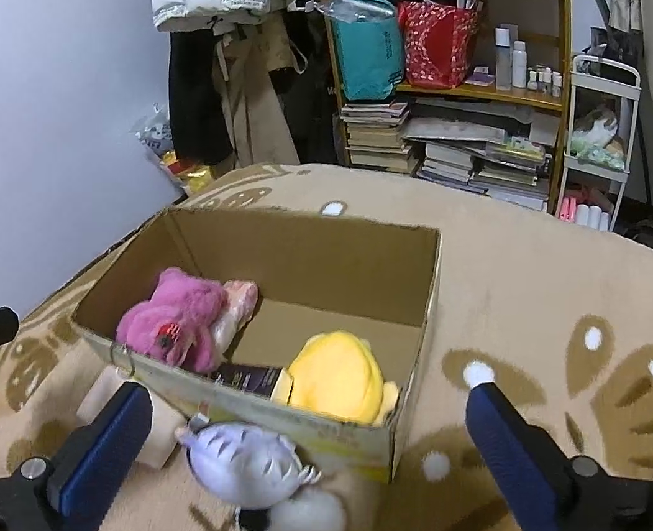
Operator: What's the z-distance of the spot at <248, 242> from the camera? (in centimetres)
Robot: approx. 32.1 centimetres
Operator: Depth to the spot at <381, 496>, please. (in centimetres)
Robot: approx. 22.4 centimetres
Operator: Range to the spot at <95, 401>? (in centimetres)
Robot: approx. 23.0 centimetres
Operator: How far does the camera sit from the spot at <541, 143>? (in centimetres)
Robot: approx. 95.6 centimetres
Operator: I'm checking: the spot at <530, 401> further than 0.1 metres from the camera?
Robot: yes
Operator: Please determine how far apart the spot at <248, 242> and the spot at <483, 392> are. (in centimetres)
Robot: approx. 25.6 centimetres
